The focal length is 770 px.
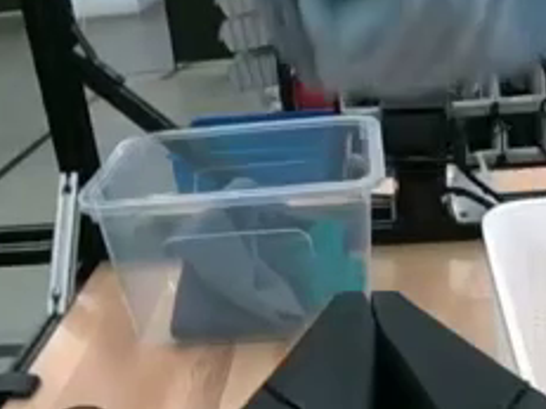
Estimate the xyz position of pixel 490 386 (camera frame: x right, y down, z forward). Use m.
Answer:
(0.021, 0.017, 0.073)

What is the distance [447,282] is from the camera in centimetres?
73.0

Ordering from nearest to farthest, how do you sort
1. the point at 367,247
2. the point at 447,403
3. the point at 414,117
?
the point at 447,403, the point at 367,247, the point at 414,117

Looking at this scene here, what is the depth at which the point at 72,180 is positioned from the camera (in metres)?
0.81

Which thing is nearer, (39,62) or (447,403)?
(447,403)

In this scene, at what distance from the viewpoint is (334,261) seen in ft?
2.11

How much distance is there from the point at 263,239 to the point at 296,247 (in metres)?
0.03

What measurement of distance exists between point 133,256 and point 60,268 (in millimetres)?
184

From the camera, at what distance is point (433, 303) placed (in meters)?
0.70

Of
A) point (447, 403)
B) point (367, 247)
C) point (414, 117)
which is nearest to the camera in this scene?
point (447, 403)

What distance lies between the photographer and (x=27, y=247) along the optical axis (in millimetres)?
885

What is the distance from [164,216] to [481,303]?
29.5cm

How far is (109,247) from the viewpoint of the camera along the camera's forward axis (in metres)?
0.64

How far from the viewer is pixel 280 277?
65.5 centimetres

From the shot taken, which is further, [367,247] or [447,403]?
[367,247]

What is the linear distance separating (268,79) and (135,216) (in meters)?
2.41

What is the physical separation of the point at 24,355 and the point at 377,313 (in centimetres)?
66.8

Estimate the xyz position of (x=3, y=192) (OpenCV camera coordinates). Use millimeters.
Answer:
(-1206, -54, 3436)

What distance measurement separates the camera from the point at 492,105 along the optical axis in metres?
2.35

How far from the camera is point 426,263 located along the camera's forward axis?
769 mm

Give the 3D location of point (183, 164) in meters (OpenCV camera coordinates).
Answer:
(-0.091, -0.041, 0.777)

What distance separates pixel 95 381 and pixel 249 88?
8.072ft
